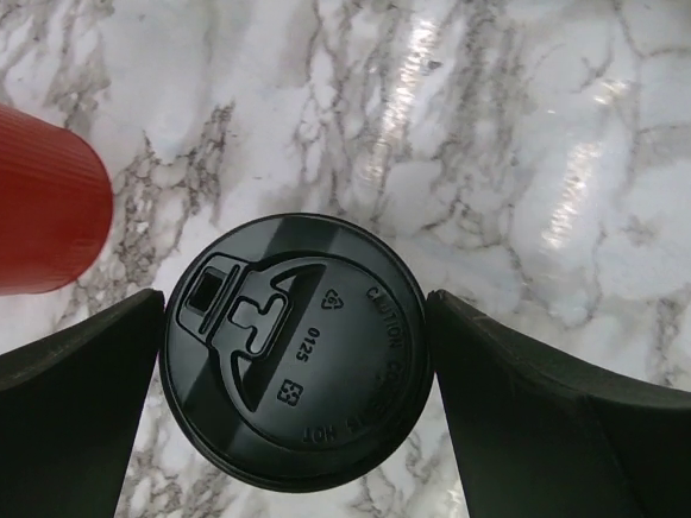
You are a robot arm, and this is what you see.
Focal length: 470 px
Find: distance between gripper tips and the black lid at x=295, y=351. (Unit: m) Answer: Around 0.020 meters, I'd say.
